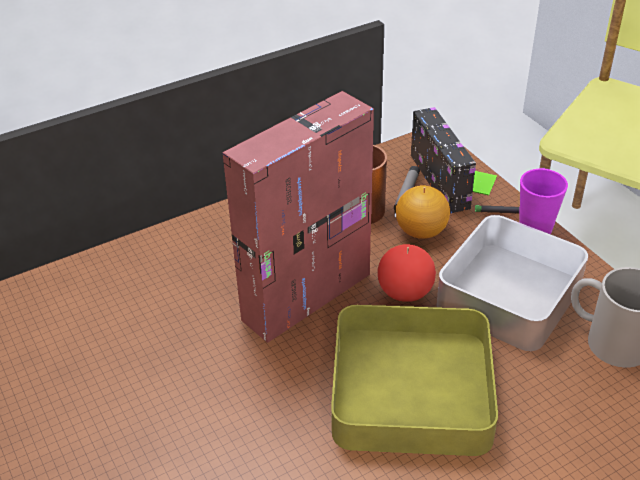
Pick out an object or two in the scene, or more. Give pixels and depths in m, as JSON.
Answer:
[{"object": "box", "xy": [301, 212], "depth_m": 1.139}, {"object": "cup", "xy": [539, 206], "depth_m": 1.327}]

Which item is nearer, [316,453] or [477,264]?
[316,453]

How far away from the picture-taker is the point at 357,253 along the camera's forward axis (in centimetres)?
127.6

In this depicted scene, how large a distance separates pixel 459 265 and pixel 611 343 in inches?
9.47

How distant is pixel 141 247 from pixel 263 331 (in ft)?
0.91

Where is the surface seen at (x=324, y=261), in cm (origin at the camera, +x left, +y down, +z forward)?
(-0.6, 2.9, 122.8)

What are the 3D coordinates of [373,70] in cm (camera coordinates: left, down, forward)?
(-10.3, -32.5, 173.3)

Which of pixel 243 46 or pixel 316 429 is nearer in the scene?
pixel 316 429

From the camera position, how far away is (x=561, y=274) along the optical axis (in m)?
1.32

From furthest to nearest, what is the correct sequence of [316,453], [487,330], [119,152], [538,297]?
[119,152]
[538,297]
[487,330]
[316,453]

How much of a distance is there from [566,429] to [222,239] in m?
0.58

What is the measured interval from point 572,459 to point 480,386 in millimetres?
146

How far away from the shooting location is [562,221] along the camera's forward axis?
109.39 inches

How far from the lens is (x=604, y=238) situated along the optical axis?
2716 mm

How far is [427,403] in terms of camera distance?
114.4 cm

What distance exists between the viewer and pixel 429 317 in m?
1.22

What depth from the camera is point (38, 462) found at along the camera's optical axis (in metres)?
1.09

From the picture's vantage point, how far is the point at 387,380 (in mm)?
1173
